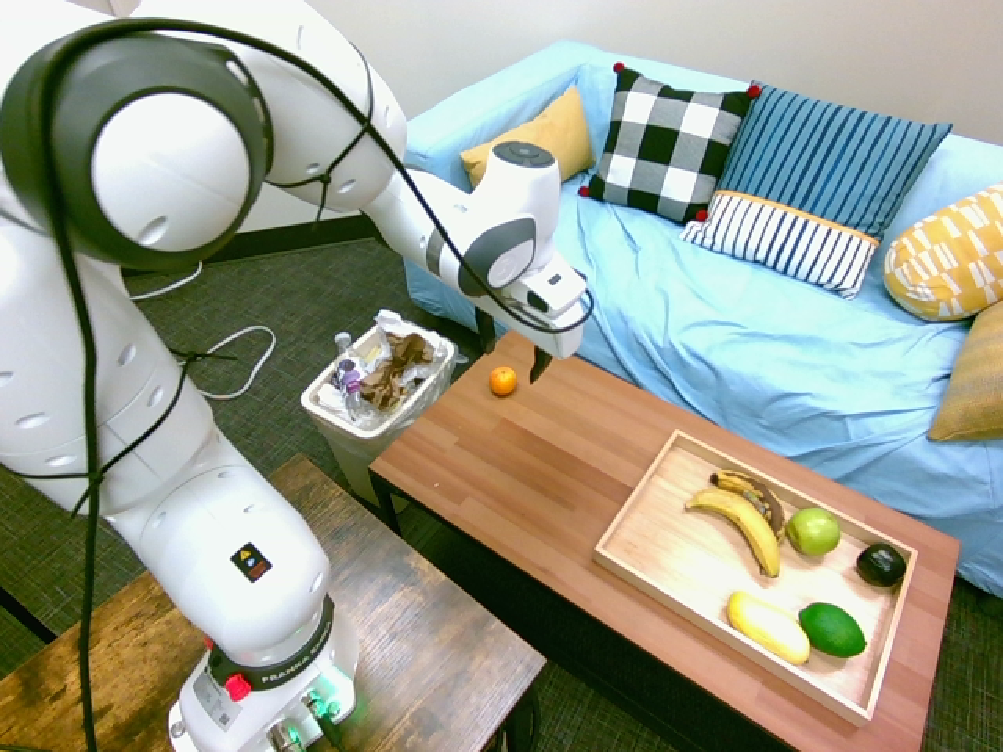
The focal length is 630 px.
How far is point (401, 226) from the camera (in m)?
0.690
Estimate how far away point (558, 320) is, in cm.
78.2
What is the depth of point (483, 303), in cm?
88.2
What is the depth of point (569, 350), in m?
0.822
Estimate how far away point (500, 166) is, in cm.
67.3
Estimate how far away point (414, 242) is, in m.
0.688
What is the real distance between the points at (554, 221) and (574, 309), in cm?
12.0
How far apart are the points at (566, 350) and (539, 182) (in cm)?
22.9
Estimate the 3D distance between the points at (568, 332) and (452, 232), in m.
0.214
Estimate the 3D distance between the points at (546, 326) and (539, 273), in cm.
7.8
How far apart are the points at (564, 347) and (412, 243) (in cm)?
24.1
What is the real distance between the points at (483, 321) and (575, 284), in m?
0.187
